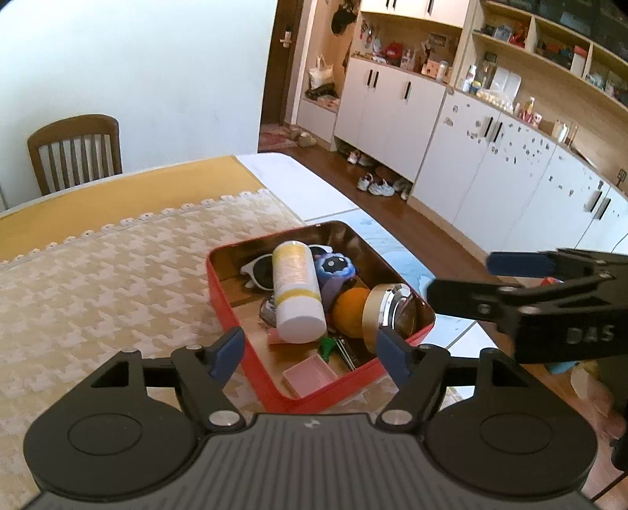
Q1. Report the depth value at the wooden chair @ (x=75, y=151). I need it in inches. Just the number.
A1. 31.7

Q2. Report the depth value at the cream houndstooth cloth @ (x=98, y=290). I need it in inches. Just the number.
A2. 11.6

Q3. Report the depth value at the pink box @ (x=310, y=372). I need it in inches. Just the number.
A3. 10.2

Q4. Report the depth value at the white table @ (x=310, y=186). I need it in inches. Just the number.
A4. 22.2

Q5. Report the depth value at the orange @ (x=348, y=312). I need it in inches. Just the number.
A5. 11.1

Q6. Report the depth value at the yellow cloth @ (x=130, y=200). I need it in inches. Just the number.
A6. 17.1

